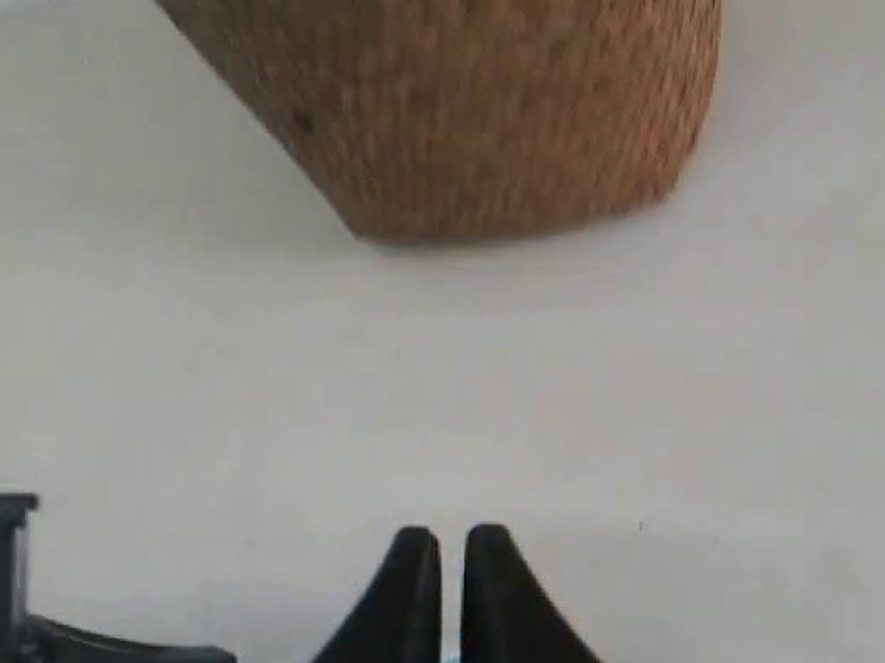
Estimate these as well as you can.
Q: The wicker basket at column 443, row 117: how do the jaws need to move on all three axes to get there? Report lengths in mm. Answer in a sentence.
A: The arm brings its fingertips to the wicker basket by translating the gripper 1mm to the left, 53mm up and 202mm forward.
